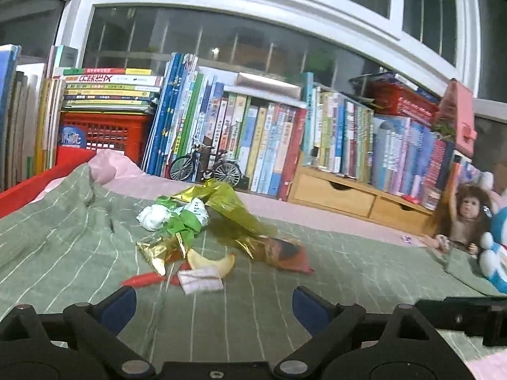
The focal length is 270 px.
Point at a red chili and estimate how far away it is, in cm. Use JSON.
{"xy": [142, 280], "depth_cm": 25.2}
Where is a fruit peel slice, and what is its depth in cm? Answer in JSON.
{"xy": [219, 264], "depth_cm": 29.3}
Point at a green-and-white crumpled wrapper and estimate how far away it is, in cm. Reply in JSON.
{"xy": [178, 218], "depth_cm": 32.4}
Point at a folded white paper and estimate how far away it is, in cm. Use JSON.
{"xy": [202, 280], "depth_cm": 26.4}
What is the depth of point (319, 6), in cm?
57.0
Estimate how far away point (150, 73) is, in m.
0.520
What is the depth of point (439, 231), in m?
0.604
